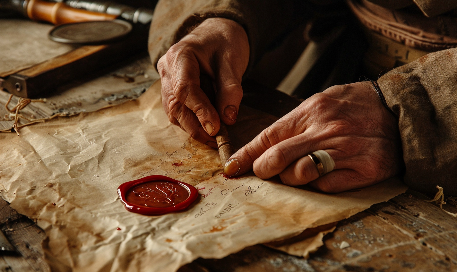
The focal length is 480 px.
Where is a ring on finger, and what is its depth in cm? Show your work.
Position in the image: (322, 161)
Edge pixels: (314, 151), (330, 171)
Size in pixels = sqrt((330 - 314)^2 + (171 - 151)^2) = 26 px
True size ≈ 2.0 cm
Depth = focal length * true size / size in pixels = 480 * 2.0 / 26 = 36.9 cm
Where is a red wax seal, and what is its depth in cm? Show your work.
Position in the image: (157, 195)
Edge pixels: (119, 195), (198, 195)
Size in pixels = 198 - 119 = 79 px
True size ≈ 6.4 cm
Depth = focal length * true size / size in pixels = 480 * 6.4 / 79 = 38.9 cm
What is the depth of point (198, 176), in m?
0.42
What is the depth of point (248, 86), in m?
0.59
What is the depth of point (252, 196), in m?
0.39
